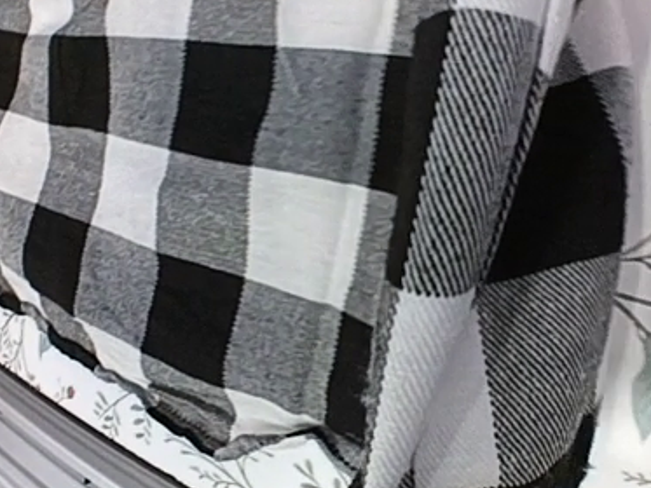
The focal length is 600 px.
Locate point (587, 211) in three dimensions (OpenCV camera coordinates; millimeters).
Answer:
(60, -7, 127)

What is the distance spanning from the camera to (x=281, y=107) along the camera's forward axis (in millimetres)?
182

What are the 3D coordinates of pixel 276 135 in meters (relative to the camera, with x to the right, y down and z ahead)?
(-0.015, -0.034, 0.184)

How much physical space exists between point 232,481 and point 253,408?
0.045 meters

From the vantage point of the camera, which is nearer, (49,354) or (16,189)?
(16,189)

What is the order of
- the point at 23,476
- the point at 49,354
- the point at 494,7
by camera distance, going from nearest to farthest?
the point at 494,7 < the point at 49,354 < the point at 23,476

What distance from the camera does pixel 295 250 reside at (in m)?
0.185

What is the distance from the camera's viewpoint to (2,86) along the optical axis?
261mm

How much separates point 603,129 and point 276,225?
0.102 meters

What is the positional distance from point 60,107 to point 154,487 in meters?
0.175

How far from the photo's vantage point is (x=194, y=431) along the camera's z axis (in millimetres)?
225

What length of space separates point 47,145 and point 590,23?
22.3 centimetres

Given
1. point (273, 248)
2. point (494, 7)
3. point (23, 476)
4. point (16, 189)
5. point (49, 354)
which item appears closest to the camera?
point (494, 7)

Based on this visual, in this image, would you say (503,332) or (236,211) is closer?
(503,332)

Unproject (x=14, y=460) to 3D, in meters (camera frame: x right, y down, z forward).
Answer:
(-0.199, 0.138, 0.327)

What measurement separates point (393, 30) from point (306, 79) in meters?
0.032

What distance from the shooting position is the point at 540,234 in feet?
0.407

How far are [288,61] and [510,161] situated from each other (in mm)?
108

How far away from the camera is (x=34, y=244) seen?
0.253 m

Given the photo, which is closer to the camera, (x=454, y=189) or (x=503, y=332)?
(x=454, y=189)

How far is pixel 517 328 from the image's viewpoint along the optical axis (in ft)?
0.399

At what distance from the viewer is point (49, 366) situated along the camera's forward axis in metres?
0.285

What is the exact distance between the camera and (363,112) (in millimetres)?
168
